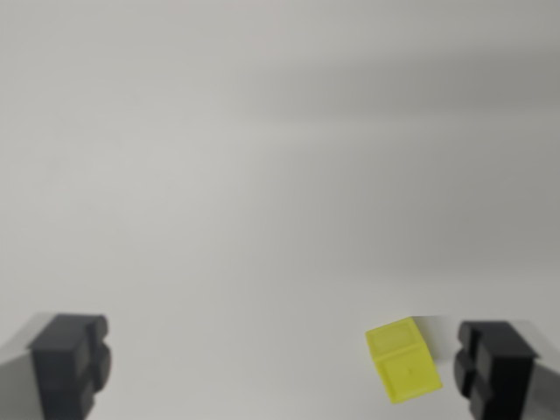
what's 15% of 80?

15% of 80 is 12.

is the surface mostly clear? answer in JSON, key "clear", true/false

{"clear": true}

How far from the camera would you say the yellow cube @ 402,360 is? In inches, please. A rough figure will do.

17 inches.

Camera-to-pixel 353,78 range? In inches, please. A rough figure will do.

17 inches.

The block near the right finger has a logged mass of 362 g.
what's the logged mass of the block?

362 g

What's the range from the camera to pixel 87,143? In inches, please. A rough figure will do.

18 inches.

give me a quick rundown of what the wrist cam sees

A mostly empty pale grey surface with soft shadows across the upper right. A small yellow block sits near the bottom, right of centre, close to the right gripper finger. Two dark gripper fingertips show in the bottom corners.

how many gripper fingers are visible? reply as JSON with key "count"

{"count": 2}

